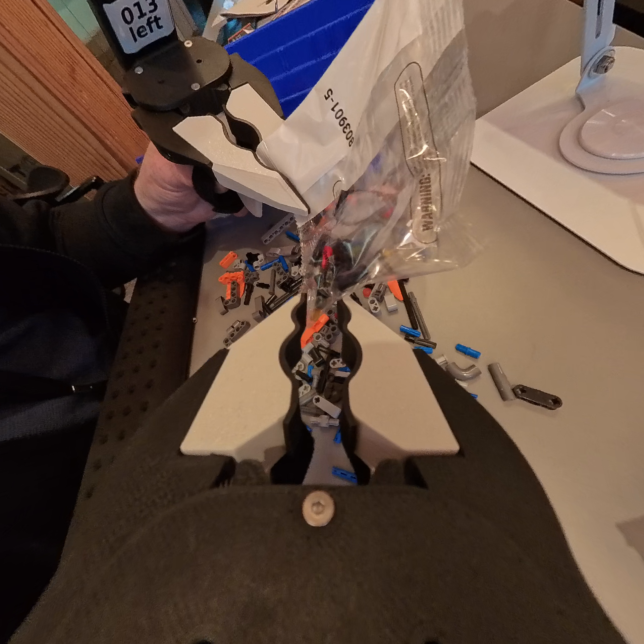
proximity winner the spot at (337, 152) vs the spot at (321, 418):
the spot at (337, 152)
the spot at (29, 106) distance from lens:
0.476 m
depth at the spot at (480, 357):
0.188 m
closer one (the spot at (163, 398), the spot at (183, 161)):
the spot at (183, 161)
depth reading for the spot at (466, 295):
0.211 m
